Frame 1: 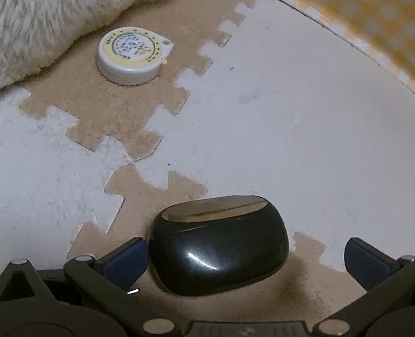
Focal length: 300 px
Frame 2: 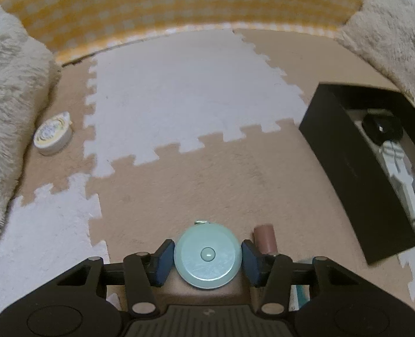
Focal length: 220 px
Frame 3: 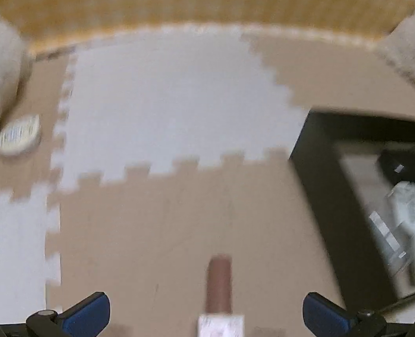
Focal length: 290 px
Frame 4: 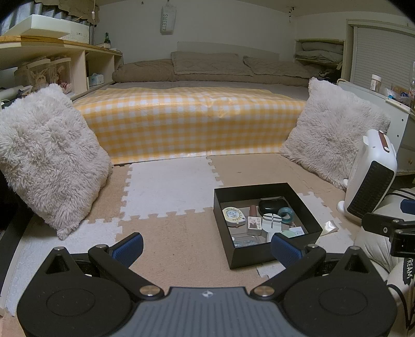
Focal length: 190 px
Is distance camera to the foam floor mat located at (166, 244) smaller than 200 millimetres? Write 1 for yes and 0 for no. 0
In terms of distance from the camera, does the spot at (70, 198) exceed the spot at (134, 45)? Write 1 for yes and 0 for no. 0
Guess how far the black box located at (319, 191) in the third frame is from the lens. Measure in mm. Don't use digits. two hundred forty-two millimetres
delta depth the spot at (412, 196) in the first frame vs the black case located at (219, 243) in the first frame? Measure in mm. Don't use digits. one hundred one millimetres
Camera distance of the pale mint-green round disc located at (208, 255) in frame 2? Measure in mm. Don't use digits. one hundred thirty millimetres
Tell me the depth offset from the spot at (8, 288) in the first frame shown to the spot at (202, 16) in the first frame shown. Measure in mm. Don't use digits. one hundred ninety-seven millimetres
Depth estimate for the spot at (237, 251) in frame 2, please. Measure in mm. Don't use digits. one hundred thirty-three millimetres
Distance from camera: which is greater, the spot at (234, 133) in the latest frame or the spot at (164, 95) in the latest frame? the spot at (234, 133) in the latest frame
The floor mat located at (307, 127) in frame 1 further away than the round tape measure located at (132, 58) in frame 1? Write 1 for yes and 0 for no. 1
